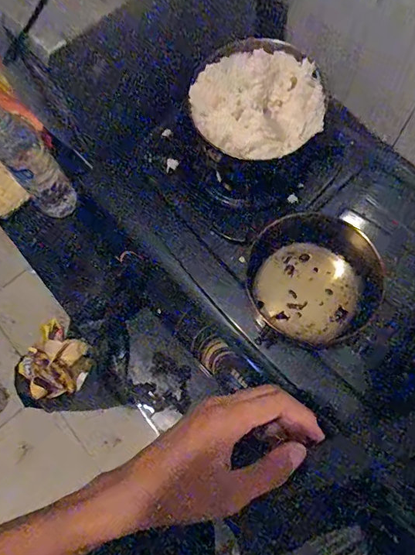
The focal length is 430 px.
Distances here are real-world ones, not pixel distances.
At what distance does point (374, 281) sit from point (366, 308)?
33 millimetres

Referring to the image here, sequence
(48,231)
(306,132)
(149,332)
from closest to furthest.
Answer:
1. (306,132)
2. (149,332)
3. (48,231)

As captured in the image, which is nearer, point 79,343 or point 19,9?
point 19,9

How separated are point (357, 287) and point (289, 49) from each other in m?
0.300

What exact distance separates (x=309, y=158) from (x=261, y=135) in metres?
0.119

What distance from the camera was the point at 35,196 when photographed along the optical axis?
0.654 meters

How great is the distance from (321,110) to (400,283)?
8.70 inches

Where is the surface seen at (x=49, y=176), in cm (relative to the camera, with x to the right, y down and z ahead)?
(-23.1, -14.7, 62.3)

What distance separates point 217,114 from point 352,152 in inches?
7.87

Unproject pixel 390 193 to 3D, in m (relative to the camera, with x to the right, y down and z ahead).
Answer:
(0.238, -0.108, 0.559)

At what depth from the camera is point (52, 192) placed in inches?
25.82

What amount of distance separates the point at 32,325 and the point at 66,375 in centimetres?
58.7

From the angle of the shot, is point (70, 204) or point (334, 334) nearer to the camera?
point (334, 334)

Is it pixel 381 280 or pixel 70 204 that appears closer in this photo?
pixel 381 280

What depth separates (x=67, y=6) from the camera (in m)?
0.499

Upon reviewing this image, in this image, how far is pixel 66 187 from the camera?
65.7 cm

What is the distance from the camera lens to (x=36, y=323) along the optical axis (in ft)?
4.322

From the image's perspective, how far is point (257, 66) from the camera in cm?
47.3

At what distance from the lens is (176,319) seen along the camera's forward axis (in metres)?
0.616

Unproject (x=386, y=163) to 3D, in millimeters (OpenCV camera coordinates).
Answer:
(237, -151, 571)

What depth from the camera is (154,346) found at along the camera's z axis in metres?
0.628

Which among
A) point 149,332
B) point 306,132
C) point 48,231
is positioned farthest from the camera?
point 48,231

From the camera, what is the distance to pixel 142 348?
63.1 cm
